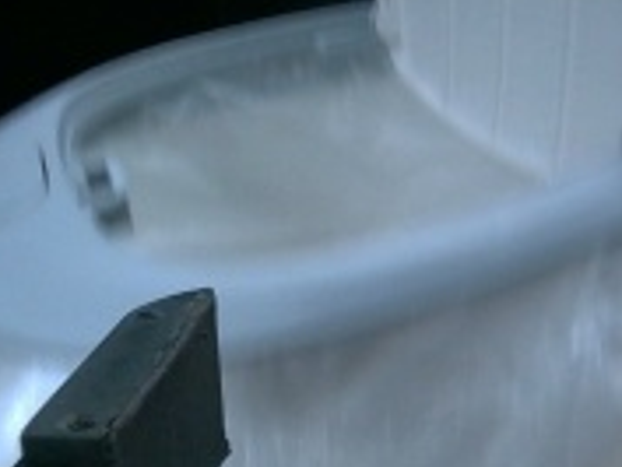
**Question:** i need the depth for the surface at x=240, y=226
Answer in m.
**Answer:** 0.296 m

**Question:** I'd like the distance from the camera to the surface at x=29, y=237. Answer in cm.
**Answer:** 17.2 cm

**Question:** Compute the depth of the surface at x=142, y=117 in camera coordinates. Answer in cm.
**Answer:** 28.1 cm

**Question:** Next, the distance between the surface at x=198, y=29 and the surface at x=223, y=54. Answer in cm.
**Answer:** 144.2 cm

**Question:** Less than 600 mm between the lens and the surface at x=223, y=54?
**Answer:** yes

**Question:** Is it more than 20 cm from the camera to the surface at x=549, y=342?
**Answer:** no

